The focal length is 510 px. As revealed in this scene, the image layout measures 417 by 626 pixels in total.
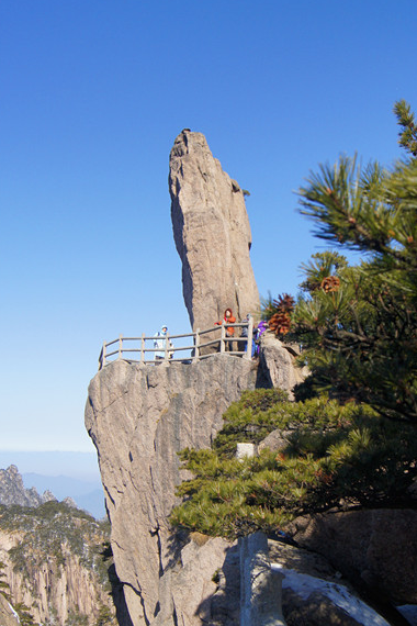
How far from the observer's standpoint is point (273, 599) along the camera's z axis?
5.63 metres

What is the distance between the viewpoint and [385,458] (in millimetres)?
5227

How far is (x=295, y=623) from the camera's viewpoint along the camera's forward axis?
17.9ft

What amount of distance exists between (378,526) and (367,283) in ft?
10.3

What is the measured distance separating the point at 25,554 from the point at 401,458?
221 feet

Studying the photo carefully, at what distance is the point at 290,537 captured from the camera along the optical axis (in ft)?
25.0

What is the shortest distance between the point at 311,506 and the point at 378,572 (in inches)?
39.6

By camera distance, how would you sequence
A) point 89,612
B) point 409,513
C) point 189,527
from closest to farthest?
point 409,513
point 189,527
point 89,612

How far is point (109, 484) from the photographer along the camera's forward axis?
74.8ft

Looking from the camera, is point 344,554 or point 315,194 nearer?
point 315,194

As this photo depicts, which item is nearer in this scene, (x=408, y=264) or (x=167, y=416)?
(x=408, y=264)

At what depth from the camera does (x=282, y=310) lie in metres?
4.52

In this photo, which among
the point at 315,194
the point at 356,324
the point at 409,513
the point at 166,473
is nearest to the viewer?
the point at 315,194

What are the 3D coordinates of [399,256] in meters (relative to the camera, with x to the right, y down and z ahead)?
(1.26, -0.36, 3.52)

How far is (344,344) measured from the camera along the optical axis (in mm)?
4451

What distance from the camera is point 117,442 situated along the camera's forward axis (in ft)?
73.2

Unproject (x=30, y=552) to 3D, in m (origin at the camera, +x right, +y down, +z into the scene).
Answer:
(-22.43, 30.16, 60.74)

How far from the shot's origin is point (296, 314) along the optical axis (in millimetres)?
4282

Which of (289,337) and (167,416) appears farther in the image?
(167,416)

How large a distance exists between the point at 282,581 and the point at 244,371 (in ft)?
43.7

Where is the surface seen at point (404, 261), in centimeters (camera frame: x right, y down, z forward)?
(133, -34, 362)

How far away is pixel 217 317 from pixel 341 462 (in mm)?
20227

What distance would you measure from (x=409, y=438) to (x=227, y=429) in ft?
28.8
